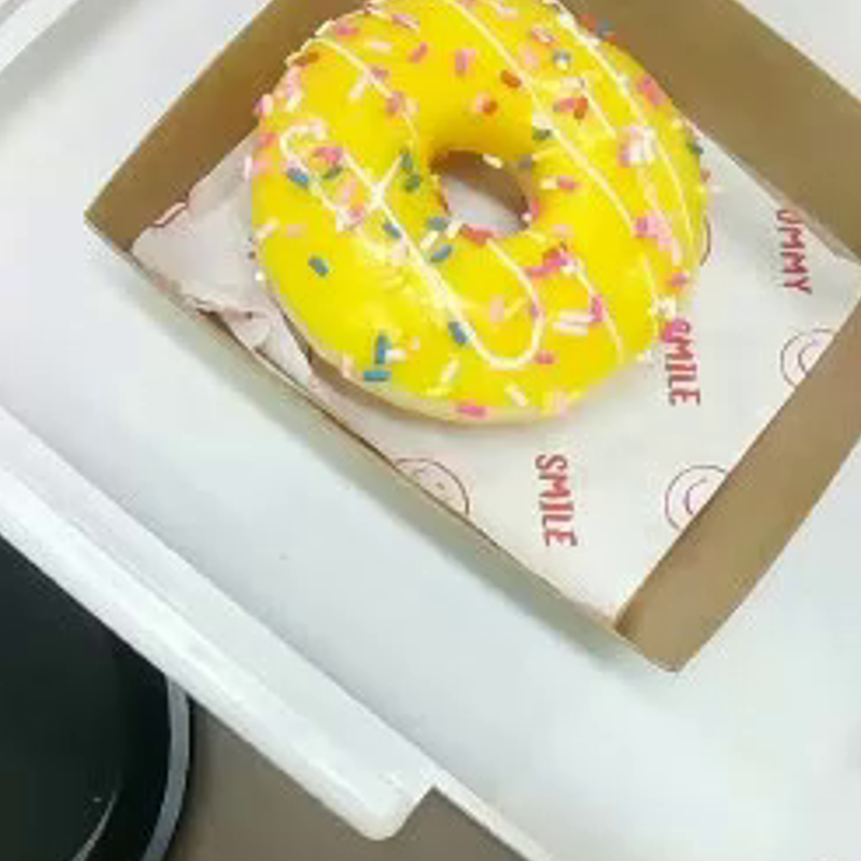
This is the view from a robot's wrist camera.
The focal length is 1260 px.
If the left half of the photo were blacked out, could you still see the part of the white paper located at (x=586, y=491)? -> yes
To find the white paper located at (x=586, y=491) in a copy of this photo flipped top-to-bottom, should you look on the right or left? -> right
